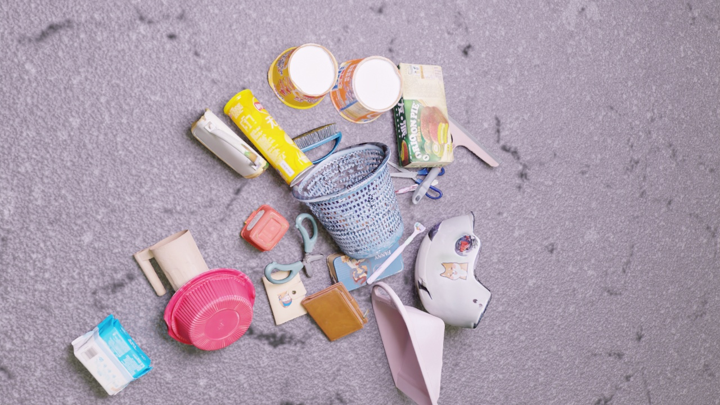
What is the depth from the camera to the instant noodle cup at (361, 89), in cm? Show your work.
Edges: (329, 92), (402, 92)
Real span across the line of sight ≈ 16.3 cm
Apparent span = 402 - 329 = 73 px
Focal length ≈ 520 px
Distance from the camera = focal length · real span / apparent span = 520 · 16.3 / 73 = 116.1 cm
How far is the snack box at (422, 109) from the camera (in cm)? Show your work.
Edges: (414, 64), (428, 167)
Real span across the line of sight ≈ 24.5 cm
Apparent span = √((428 - 414)² + (167 - 64)²) = 104 px
Distance from the camera = focal length · real span / apparent span = 520 · 24.5 / 104 = 122.5 cm
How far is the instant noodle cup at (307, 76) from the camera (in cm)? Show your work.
Edges: (267, 76), (337, 76)
Real span across the line of sight ≈ 14.9 cm
Apparent span = 337 - 267 = 70 px
Distance from the camera = focal length · real span / apparent span = 520 · 14.9 / 70 = 110.7 cm
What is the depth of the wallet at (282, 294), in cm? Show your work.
Edges: (279, 270), (294, 319)
Real span across the line of sight ≈ 11.3 cm
Apparent span = √((294 - 279)² + (319 - 270)²) = 51 px
Distance from the camera = focal length · real span / apparent span = 520 · 11.3 / 51 = 115.2 cm
